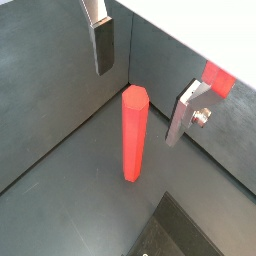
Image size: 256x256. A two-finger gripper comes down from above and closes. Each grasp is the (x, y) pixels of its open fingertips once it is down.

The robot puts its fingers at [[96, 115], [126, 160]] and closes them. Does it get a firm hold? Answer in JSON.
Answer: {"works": false, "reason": "misses"}

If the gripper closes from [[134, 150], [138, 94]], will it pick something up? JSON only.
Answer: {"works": true}

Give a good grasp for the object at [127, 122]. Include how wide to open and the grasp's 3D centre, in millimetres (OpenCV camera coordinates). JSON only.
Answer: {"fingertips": [[114, 118], [154, 122]], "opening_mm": 54, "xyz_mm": [12, -9, 208]}

